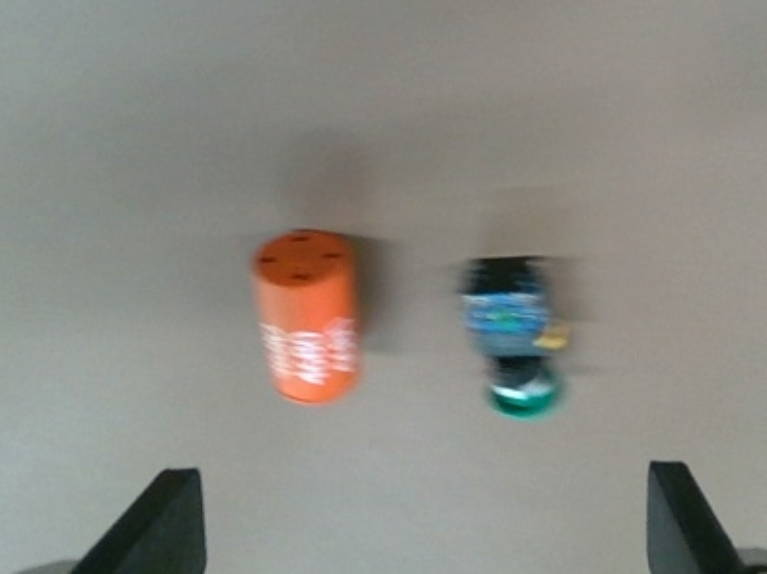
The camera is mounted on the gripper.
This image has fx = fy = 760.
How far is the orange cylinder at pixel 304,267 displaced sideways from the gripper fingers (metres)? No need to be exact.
Left 0.07 m.

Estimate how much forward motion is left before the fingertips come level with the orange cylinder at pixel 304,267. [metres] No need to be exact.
Approximately 0.19 m.

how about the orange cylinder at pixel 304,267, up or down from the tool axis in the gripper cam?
Up.

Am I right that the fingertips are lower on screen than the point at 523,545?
No.

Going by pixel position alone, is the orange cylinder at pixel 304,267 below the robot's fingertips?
No.

